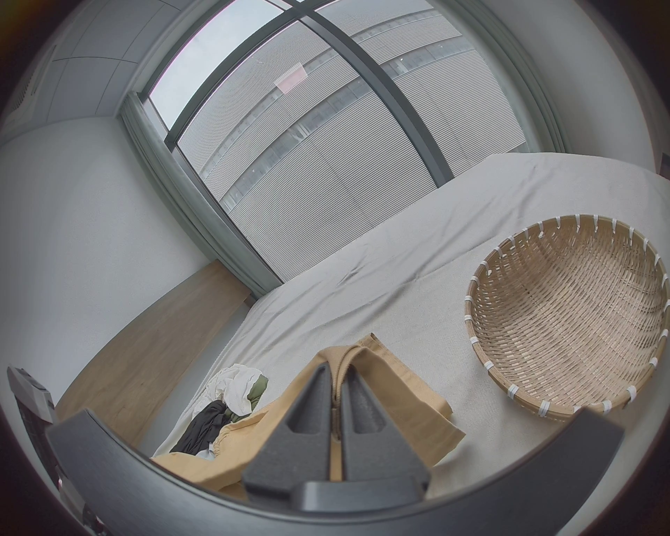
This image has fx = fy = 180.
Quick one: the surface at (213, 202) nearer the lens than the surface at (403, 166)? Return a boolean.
false
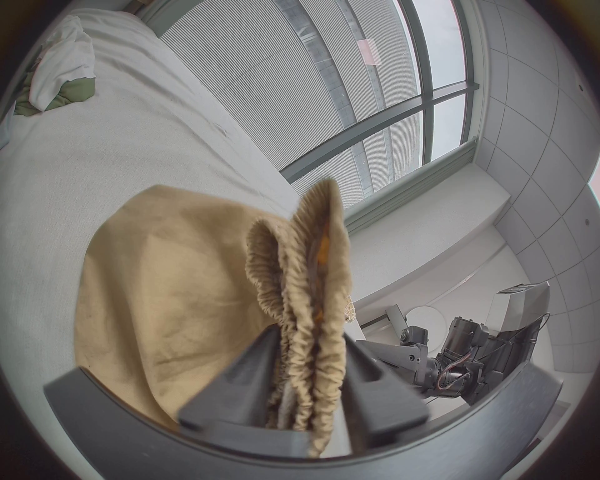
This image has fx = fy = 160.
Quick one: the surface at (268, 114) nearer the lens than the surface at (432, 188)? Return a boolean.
true
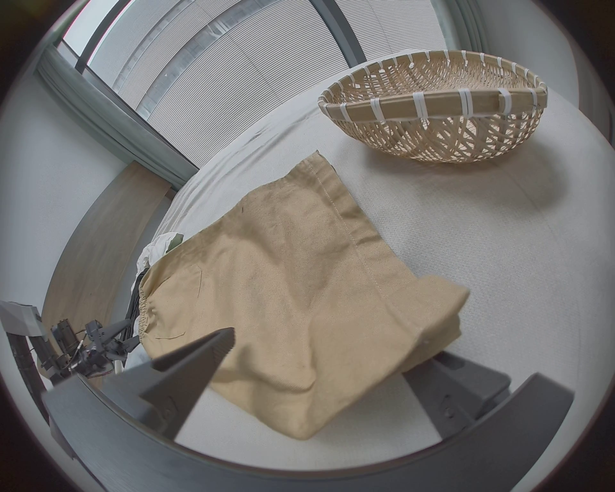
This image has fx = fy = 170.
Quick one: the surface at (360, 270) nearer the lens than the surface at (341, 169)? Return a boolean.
true
